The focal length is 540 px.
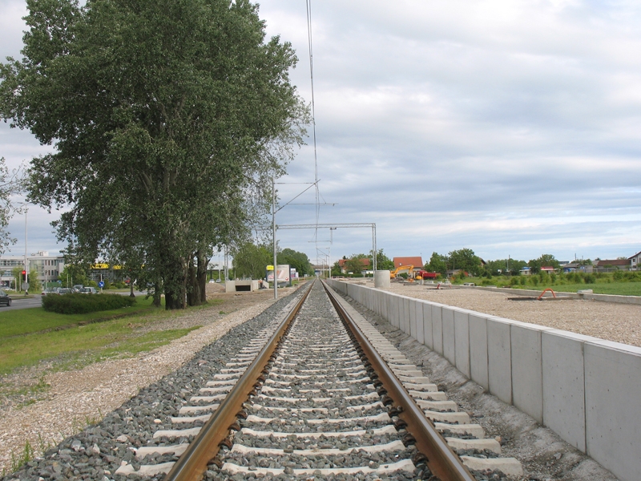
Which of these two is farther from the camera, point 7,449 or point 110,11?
point 110,11

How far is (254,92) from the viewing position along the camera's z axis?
27.0 meters

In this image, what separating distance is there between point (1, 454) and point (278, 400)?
9.85 feet

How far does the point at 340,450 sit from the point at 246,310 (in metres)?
22.0

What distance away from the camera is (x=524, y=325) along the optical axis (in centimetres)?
598

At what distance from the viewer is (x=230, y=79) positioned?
2606 centimetres

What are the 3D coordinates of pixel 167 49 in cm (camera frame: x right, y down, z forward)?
(-688, -861, 2419)

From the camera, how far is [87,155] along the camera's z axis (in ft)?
86.9

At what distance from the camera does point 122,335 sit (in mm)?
18125

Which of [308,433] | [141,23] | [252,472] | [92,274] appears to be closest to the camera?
[252,472]

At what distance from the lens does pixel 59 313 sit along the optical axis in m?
31.9

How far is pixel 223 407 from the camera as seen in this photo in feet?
18.5

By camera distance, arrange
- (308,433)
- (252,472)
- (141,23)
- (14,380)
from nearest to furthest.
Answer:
(252,472) < (308,433) < (14,380) < (141,23)

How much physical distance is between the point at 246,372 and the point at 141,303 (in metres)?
39.4

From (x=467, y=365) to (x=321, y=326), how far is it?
9.23 meters

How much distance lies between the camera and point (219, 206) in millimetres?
24844

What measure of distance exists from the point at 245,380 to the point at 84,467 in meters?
2.78

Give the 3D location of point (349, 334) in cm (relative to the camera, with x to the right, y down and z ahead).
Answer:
(76, 243, 1388)

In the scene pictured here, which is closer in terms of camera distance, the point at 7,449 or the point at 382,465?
the point at 382,465

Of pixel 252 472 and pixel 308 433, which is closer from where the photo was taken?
pixel 252 472

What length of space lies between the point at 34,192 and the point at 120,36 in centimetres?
811

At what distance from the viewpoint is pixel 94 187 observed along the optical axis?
23.9 m

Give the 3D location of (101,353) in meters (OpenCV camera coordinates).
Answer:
(-5.32, 2.75, 13.02)
